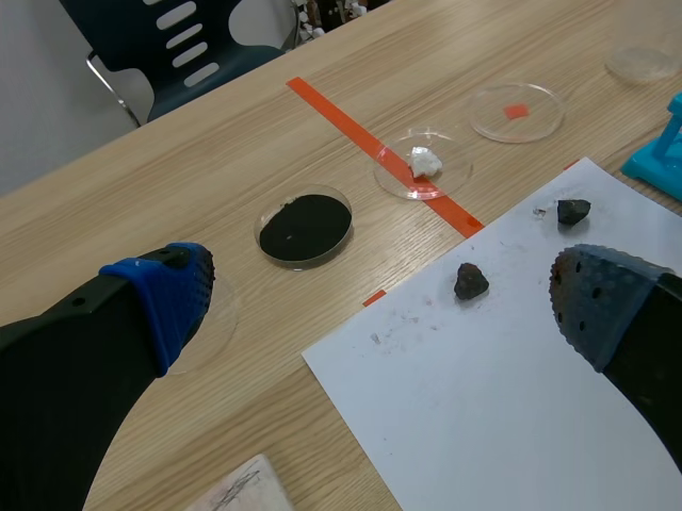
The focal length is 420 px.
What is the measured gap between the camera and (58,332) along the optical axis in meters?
0.07

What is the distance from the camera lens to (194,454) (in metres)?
0.28

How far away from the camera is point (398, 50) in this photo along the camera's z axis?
52.2cm

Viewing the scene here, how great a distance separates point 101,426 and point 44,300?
0.38 meters

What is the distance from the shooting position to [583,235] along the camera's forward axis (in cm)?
32.7

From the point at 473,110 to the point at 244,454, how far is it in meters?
0.38

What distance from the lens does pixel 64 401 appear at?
67 mm

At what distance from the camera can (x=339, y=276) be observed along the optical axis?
343mm

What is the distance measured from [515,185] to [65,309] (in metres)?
0.36

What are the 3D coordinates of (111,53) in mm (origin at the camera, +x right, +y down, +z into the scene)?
(-540, -486, 959)

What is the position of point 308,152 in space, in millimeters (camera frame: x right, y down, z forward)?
(-38, -116, 439)

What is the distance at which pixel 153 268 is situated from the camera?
0.09 metres

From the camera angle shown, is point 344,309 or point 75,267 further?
point 75,267

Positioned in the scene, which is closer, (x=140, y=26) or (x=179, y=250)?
(x=179, y=250)

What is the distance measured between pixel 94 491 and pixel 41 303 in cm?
19.0

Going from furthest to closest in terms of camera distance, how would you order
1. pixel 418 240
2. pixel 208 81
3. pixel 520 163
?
pixel 208 81 > pixel 520 163 > pixel 418 240

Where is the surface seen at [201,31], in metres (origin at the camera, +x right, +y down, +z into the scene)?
(-0.372, -0.606, 1.083)

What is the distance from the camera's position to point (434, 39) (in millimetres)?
523

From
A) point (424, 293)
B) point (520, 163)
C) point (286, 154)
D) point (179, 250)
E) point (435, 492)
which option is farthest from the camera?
point (286, 154)

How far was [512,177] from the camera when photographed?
37.4 cm

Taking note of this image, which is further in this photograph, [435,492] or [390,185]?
[390,185]

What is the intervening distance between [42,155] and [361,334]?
1.18 meters

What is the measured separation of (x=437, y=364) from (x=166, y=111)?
105.5 centimetres
